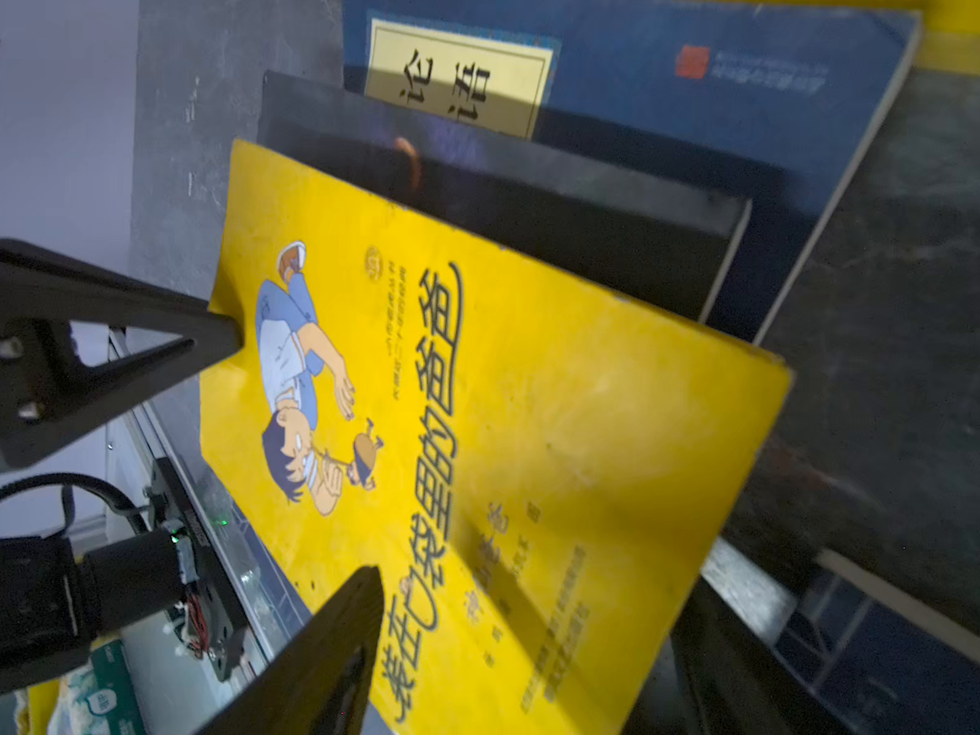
The z-distance from the camera to the black book at x=565, y=210 is 9.9 centimeters.
In the tool frame, the up-or-down offset from the tool line to the black book at x=565, y=210 is 7.3 centimeters up.
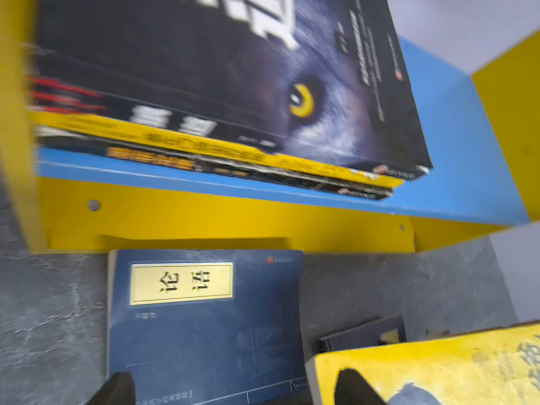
The z-distance from the camera to the black book at x=212, y=48 is 12.4 centimeters.
In the tool frame, the up-or-down offset from the tool line to the black book at x=212, y=48 is 9.1 centimeters up.
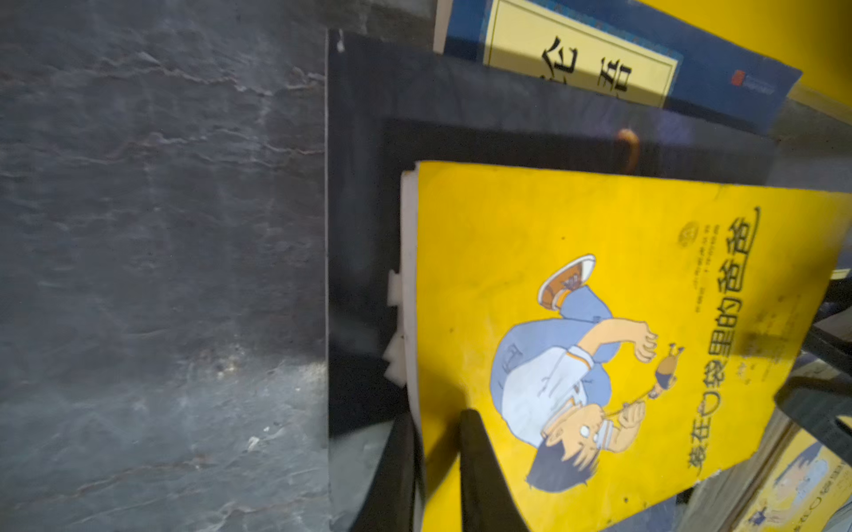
The z-distance from the camera to the pale-yellow label at x=719, y=68 is 13.2 centimeters.
In the tool frame, the up-or-down offset from the tool line to the pale-yellow label at x=719, y=68 is 10.0 centimeters up.
